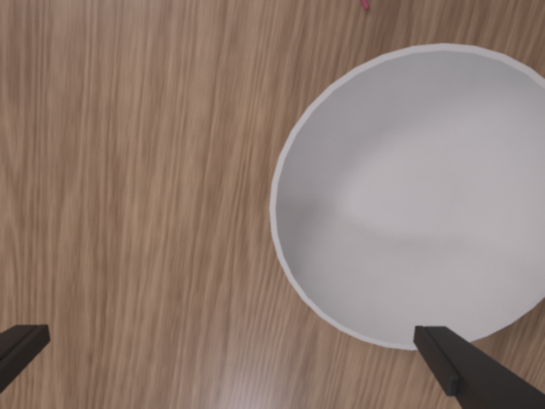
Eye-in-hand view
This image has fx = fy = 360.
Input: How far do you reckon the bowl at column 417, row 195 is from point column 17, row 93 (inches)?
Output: 10.1 inches
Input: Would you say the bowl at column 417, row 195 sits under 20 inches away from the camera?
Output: yes
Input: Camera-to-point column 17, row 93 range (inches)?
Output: 8.8 inches
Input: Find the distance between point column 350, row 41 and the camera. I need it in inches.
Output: 8.1 inches
